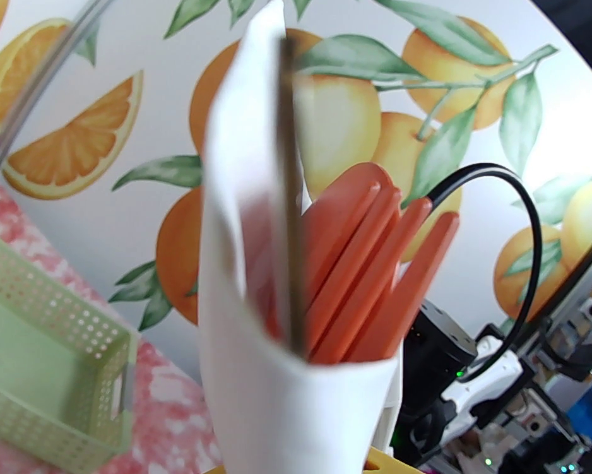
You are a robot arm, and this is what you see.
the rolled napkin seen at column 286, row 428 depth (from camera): 4.5 centimeters
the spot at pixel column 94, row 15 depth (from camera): 63.2 centimeters
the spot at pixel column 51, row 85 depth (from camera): 67.2 centimeters
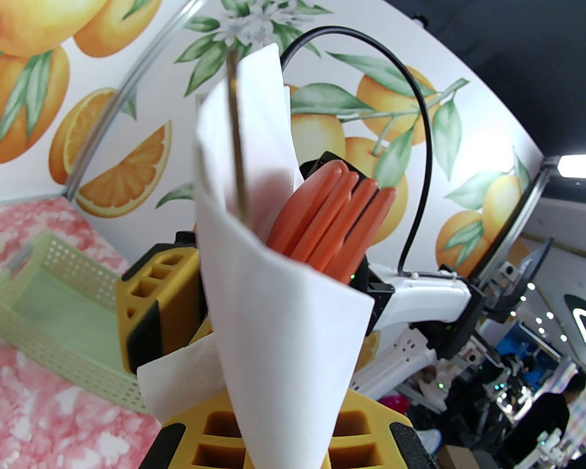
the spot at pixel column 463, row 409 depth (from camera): 266.6 centimeters
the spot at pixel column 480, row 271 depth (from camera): 66.5 centimeters
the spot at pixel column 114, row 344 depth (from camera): 43.6 centimeters
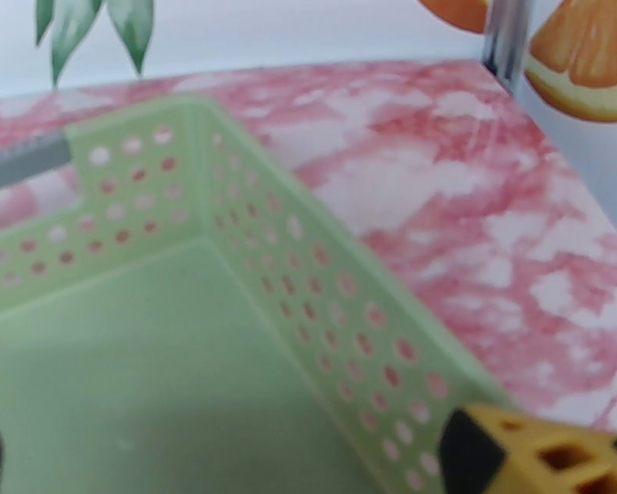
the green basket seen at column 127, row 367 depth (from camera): 21.1 centimeters
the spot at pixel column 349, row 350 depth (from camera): 17.5 centimeters
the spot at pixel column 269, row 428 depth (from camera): 19.7 centimeters
